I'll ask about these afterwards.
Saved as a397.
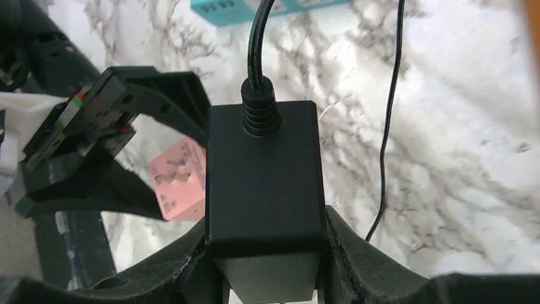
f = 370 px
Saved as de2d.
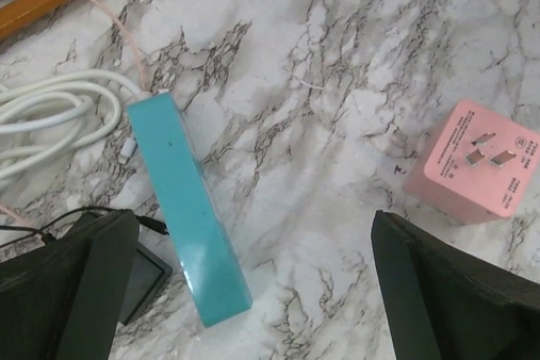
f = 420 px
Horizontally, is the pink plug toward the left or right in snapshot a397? left
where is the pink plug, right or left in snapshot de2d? right
